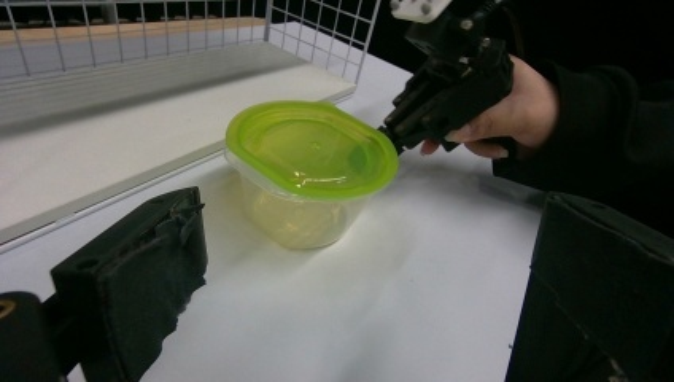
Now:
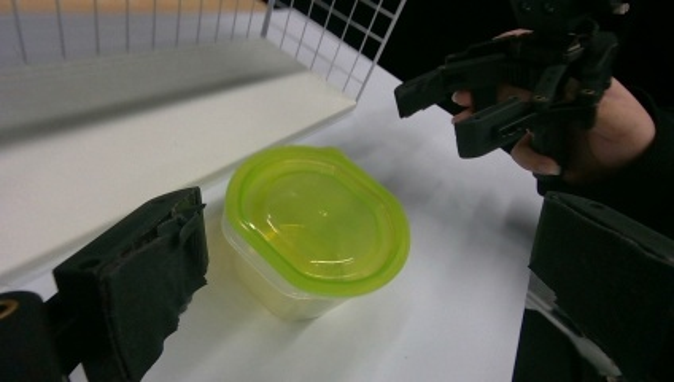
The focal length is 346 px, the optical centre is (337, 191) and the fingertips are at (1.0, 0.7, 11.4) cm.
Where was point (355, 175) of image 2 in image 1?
[345, 119]
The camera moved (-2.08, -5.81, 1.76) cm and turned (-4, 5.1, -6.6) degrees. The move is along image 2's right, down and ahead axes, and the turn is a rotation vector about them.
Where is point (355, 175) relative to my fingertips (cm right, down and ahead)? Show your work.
Match in image 1: (345, 119)
Lens distortion: small
Corrected for the turn = (345, 119) rotated by (4, -5.1, 6.6) degrees = (324, 93)
Parallax in y = 93 - 175 = -82 px
Pixels from centre = 93 - 191 = -98 px
Depth = (focal length * move down - pixels from centre * move ahead) / parallax = (346 * (-5.81) - (-98) * 1.76) / (-82) = (-2010.26 - (-172.48)) / (-82) = -1837.78 / (-82) = 22.4 cm
Right of the camera = (x - centre x) * depth / focal length = (355 - 337) * 22.4 / 346 = 1.2 cm
Down from the camera = (y - centre y) * depth / focal length = (175 - 191) * 22.4 / 346 = -1.0 cm
From the fingertips = (right, down, depth) - fingertips = (1.2, -1.0, 22.4) - (1.0, 0.7, 11.4) = (0.2, -1.7, 11.0) cm
Between the fingers? no
